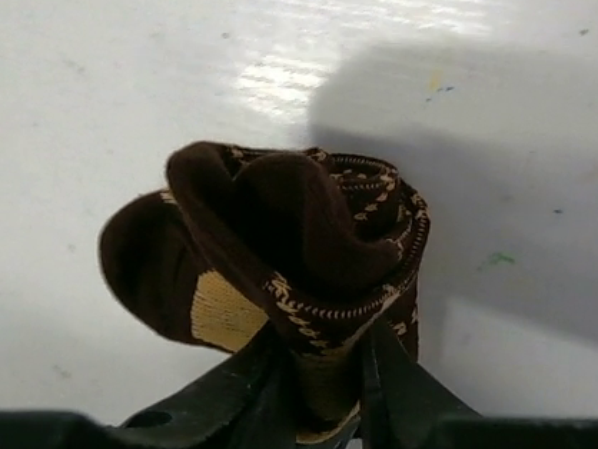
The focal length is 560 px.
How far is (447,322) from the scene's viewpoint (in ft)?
0.54

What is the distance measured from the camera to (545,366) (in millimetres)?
156

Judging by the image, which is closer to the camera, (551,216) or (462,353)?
(551,216)

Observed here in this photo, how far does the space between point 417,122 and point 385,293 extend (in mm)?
47

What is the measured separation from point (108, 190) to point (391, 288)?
0.12m

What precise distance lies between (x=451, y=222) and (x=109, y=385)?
7.56 inches

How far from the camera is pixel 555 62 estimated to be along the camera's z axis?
0.400 ft

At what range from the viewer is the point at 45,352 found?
0.28 meters

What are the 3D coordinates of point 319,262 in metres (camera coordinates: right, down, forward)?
(0.005, 0.008, 0.121)

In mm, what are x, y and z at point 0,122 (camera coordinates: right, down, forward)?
(-110, -38, 220)

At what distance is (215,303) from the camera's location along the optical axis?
0.17m

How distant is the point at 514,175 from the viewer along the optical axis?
0.450ft

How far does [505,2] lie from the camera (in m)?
0.12

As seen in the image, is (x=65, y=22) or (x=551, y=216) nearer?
(x=551, y=216)

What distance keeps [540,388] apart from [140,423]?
0.13 metres

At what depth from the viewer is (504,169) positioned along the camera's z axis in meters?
0.14

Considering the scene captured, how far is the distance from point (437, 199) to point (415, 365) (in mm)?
64

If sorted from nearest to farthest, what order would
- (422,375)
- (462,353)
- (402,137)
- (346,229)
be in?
(422,375) < (346,229) < (402,137) < (462,353)

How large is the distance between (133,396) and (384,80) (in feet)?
0.64

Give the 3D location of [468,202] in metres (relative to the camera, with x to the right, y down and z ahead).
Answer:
(0.045, -0.006, 0.146)

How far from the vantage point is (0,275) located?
0.27 m

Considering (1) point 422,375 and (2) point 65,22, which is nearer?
(1) point 422,375

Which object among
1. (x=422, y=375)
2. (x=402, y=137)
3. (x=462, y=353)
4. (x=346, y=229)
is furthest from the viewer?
(x=462, y=353)
